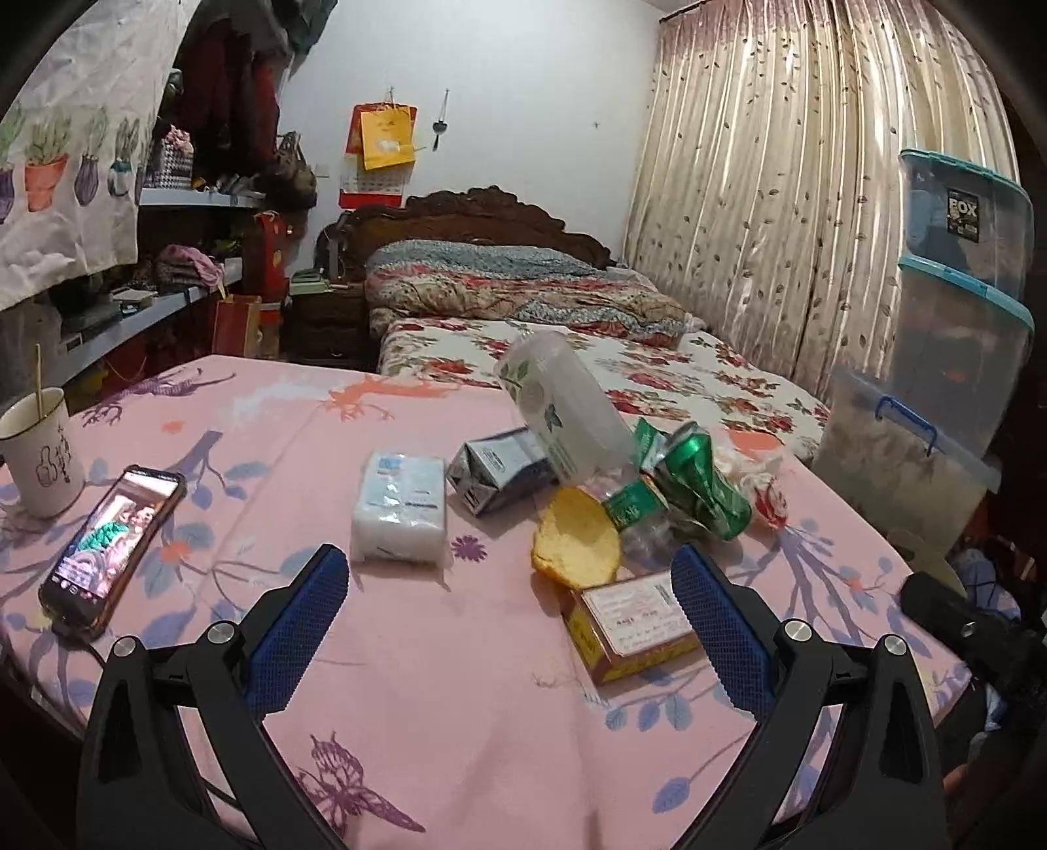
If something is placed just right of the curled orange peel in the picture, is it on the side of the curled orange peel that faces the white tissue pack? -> No
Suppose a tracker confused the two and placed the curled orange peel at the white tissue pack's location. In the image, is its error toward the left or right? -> Left
